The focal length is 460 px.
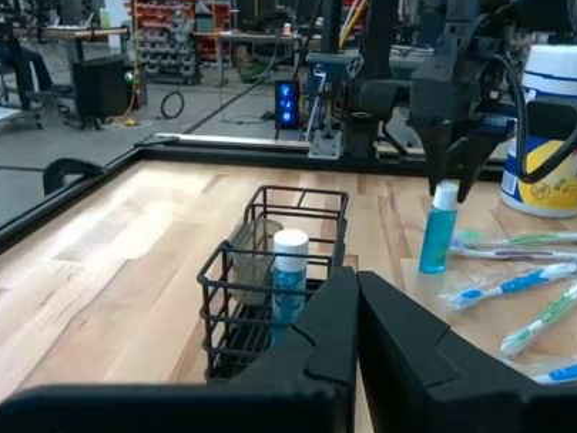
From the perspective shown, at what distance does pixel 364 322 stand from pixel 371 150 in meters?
0.691

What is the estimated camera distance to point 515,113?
382 mm

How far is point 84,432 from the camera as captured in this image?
0.037 metres

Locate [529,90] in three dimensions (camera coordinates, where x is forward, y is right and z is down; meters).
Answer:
(0.567, 0.308, -0.161)

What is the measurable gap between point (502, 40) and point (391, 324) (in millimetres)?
347

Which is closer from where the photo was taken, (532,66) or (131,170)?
(532,66)

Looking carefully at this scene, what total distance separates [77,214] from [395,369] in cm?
59.3

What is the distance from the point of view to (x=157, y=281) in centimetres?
45.8

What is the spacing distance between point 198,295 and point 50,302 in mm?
131

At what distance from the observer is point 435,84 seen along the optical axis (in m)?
0.360

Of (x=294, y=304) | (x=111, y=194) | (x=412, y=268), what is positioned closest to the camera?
(x=294, y=304)

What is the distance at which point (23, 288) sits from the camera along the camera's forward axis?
44.7cm

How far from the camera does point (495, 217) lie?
0.601m

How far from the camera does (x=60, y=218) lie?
22.78 inches

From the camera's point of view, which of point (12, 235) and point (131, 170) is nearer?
point (12, 235)

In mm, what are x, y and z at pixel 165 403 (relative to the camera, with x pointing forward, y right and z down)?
(35, -9, 14)

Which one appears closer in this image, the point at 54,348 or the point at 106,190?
the point at 54,348

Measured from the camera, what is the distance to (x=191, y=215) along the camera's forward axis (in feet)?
1.946

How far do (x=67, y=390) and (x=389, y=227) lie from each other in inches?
21.74

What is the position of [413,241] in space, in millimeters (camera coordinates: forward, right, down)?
(539, 149, 29)

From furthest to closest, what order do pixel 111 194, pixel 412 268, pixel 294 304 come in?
pixel 111 194 > pixel 412 268 > pixel 294 304

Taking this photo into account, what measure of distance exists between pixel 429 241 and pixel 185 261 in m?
0.253

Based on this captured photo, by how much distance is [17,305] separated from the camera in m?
0.423
